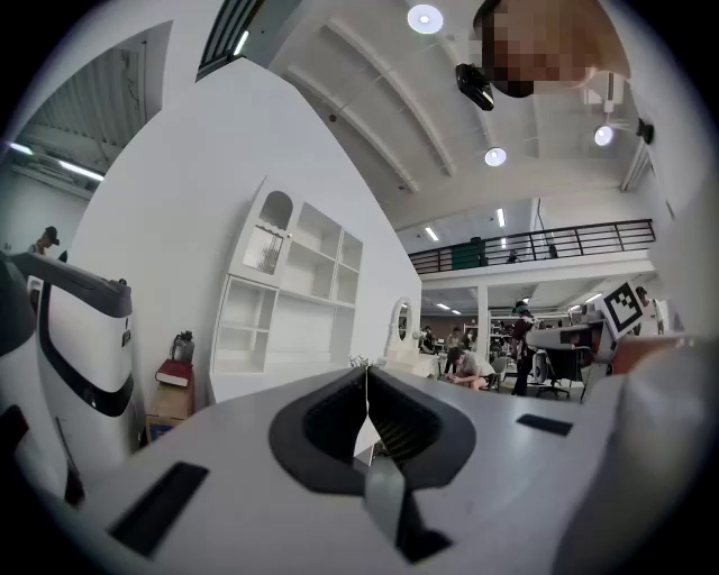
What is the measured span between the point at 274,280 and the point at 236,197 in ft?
2.37

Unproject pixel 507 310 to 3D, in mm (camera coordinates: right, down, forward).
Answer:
(5181, 902, 5006)

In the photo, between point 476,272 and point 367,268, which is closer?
point 367,268

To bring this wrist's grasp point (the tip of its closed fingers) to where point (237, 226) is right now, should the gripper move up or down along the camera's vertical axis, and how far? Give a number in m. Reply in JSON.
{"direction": "up", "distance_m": 0.461}

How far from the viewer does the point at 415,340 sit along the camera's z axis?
8.605ft

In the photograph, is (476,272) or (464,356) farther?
(476,272)

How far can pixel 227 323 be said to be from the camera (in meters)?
0.72

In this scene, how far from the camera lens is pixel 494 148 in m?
2.53

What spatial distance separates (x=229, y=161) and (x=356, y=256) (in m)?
1.33

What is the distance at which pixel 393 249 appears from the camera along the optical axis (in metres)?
2.45

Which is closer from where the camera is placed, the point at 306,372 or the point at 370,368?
the point at 370,368

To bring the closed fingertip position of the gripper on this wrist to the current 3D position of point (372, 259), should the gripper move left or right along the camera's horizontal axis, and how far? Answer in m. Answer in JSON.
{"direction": "right", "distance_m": 0.102}

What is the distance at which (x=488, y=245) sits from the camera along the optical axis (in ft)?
13.88

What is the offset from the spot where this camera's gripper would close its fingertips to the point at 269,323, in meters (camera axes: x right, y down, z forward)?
(-0.542, 0.165, 0.768)

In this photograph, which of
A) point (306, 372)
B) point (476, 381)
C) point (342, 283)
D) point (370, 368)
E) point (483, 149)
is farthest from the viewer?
point (483, 149)

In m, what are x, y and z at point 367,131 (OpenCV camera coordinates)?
(0.130, -4.346, 3.816)

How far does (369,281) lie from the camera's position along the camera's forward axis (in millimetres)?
1941

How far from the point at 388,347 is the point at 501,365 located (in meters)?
1.69

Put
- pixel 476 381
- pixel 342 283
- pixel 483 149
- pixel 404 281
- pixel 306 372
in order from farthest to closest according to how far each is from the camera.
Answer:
pixel 483 149
pixel 404 281
pixel 476 381
pixel 342 283
pixel 306 372

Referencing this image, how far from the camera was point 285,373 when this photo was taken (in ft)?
3.00

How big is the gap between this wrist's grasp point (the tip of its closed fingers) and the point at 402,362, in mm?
1958

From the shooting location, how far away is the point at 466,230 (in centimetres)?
567.5

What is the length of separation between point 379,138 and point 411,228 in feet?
10.51

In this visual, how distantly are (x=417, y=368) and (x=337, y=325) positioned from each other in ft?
3.40

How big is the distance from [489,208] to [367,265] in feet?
16.29

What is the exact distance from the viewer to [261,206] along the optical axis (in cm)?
83.5

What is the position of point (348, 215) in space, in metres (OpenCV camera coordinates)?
(-0.160, -0.780, 1.786)
